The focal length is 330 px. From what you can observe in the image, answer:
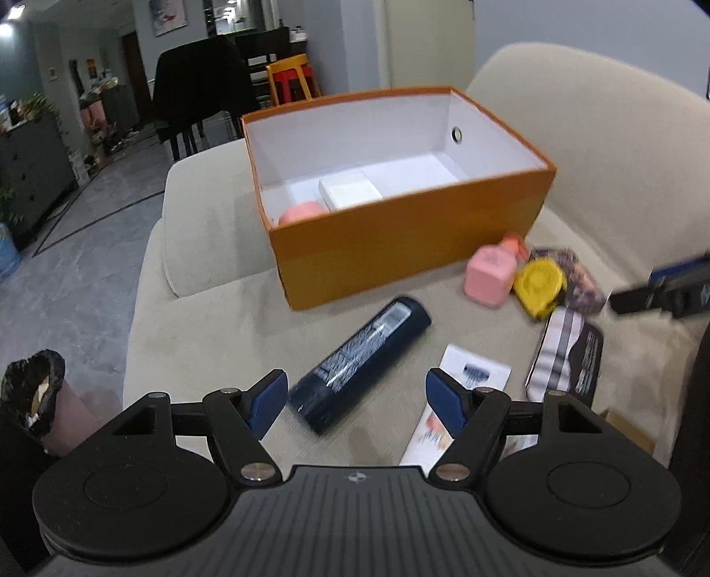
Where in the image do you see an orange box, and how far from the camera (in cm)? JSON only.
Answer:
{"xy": [399, 249], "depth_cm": 29.2}

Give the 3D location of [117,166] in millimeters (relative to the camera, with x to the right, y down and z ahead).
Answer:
(-2490, -1357, 2557)

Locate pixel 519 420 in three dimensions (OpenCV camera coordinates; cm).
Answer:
(4.7, 3.6, 8.5)

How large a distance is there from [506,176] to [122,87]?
6.13m

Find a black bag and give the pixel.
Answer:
[31,394]

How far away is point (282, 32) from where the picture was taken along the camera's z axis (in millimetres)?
1829

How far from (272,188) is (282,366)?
0.845 feet

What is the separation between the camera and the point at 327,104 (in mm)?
357

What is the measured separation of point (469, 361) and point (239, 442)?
21.2 centimetres

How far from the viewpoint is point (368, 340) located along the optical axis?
0.808 ft

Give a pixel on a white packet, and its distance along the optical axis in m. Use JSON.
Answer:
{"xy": [489, 374], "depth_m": 0.238}

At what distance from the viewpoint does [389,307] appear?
0.27 m

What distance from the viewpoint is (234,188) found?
16.68 inches

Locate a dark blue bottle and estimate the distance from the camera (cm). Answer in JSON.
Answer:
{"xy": [360, 363], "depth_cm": 23.5}

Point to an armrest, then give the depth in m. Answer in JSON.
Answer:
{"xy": [199, 231], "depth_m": 0.401}

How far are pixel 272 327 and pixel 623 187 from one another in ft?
1.56

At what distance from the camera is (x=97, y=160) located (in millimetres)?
2723

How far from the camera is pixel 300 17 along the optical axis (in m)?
1.87

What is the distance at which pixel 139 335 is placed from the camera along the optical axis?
332 mm

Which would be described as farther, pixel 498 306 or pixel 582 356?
pixel 498 306

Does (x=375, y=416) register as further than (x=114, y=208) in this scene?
No

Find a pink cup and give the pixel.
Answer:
(302,211)

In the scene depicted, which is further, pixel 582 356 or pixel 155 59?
pixel 155 59
